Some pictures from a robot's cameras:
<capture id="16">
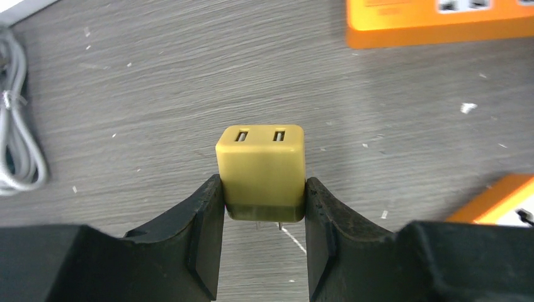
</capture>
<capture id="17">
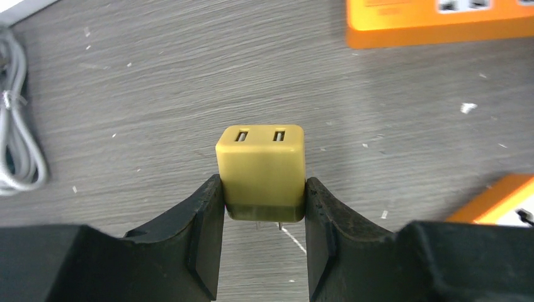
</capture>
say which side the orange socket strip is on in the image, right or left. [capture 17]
right
